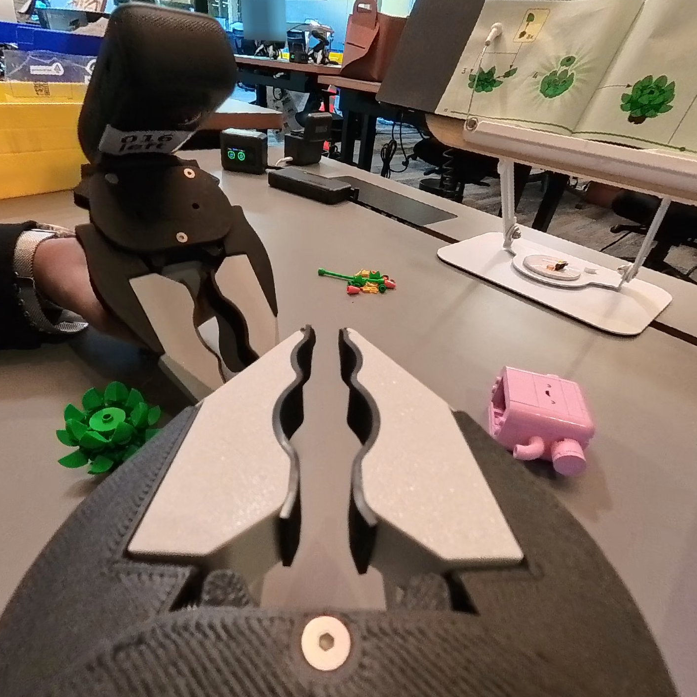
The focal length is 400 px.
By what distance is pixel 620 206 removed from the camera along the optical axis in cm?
182.5

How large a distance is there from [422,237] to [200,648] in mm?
544

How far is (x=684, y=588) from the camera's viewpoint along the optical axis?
189 mm

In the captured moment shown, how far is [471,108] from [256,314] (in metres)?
0.33

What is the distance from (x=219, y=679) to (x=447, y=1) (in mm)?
547

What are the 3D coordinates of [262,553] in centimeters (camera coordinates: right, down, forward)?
(-1.5, 3.6, 6.8)

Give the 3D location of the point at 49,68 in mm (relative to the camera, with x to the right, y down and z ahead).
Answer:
(-349, -324, 462)

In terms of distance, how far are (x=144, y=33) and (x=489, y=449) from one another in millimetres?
169

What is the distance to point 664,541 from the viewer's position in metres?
0.21

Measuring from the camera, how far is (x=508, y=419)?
228mm

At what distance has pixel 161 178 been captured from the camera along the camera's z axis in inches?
8.29

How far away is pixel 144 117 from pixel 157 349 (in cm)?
9.8

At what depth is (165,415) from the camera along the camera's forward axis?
0.23 m

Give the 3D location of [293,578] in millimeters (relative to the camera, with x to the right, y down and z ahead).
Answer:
(-24, 100, 167)

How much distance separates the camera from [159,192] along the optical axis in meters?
0.21

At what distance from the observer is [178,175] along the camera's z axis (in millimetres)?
217

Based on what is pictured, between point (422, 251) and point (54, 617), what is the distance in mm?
497

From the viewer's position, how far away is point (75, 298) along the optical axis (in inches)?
8.87
